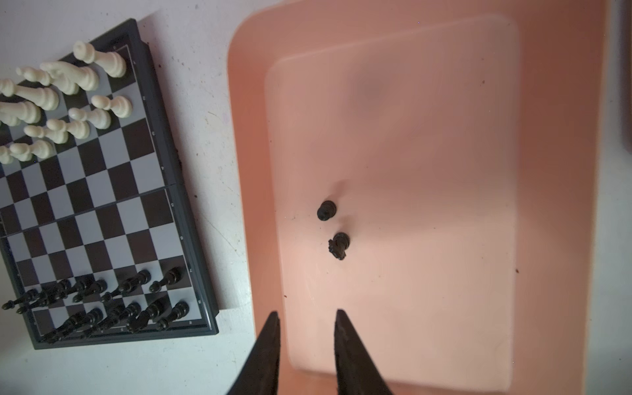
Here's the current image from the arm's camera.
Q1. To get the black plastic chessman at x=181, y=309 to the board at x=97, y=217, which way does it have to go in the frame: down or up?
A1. up

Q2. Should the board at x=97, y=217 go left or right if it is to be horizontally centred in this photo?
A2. right

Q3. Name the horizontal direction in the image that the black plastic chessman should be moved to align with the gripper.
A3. right

